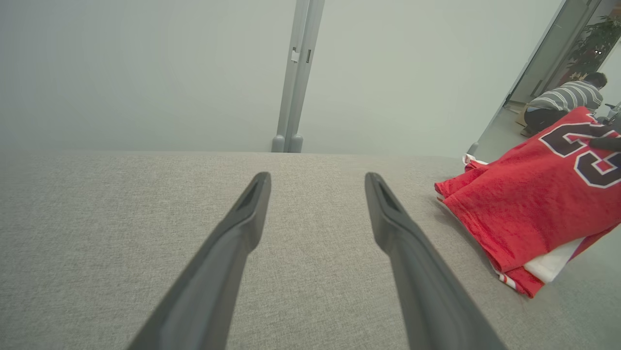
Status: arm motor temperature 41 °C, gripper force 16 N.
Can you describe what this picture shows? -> Two grey gripper fingers reach over a grey fabric-like surface with a pale partition behind it, while a red garment with white-edged numbering lies at the right and a person in a striped top is in the background.
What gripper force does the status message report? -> 16 N
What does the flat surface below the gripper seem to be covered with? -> Woven grey fabric
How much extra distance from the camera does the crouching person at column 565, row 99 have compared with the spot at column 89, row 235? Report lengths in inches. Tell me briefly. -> Around 66 inches deeper.
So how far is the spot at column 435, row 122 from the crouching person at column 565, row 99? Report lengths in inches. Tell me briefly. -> It's about 78 inches.
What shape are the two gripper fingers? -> Long and tapering, with rounded tips
